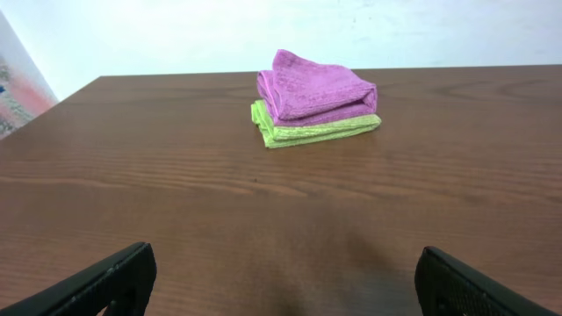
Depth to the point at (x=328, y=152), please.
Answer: 374 mm, roughly.
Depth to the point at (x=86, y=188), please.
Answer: 360 mm, roughly.
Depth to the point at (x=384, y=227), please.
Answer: 274 mm, roughly.
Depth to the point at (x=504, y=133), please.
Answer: 371 mm, roughly.
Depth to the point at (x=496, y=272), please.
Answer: 230 mm, roughly.
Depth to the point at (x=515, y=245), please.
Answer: 247 mm, roughly.
